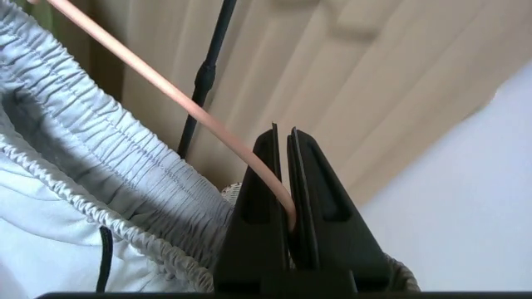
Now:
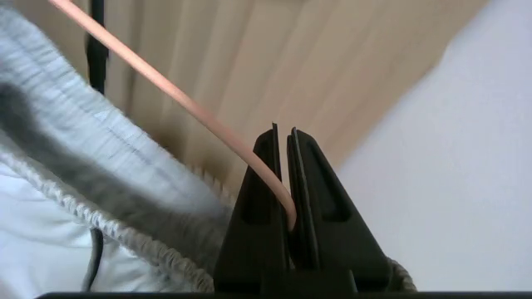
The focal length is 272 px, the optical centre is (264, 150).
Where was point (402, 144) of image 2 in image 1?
[444, 174]
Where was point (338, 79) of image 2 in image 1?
[388, 110]
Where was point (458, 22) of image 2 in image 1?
[507, 66]
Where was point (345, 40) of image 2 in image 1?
[399, 76]
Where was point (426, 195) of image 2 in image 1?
[467, 225]
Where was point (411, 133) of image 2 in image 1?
[453, 164]
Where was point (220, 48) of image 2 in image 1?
[287, 77]
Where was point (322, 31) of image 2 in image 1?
[380, 68]
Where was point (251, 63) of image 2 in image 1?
[311, 91]
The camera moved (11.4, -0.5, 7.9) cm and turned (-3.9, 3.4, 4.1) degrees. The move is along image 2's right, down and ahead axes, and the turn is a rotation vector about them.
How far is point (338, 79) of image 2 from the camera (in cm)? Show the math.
In image 1: (388, 110)
Lens distortion: small
Without the rotation = (388, 110) rotated by (3.9, -3.4, -4.1) degrees = (367, 84)
Disparity in x = 367 − 338 = 29 px
Pixels from centre = 367 − 264 = 103 px
Depth = (focal length × move right − pixels from centre × move ahead) ÷ disparity = (272 × 11.4 − 103 × 7.9) ÷ 29 = (3100.8 − 813.7) ÷ 29 = 2287.1 ÷ 29 = 78.9 cm
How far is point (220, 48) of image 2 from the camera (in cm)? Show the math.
In image 1: (287, 77)
Lens distortion: small
Without the rotation = (287, 77) rotated by (3.9, -3.4, -4.1) degrees = (265, 56)
Disparity in x = 265 − 220 = 45 px
Pixels from centre = 265 − 264 = 1 px
Depth = (focal length × move right − pixels from centre × move ahead) ÷ disparity = (272 × 11.4 − 1 × 7.9) ÷ 45 = (3100.8 − 7.9) ÷ 45 = 3092.9 ÷ 45 = 68.7 cm
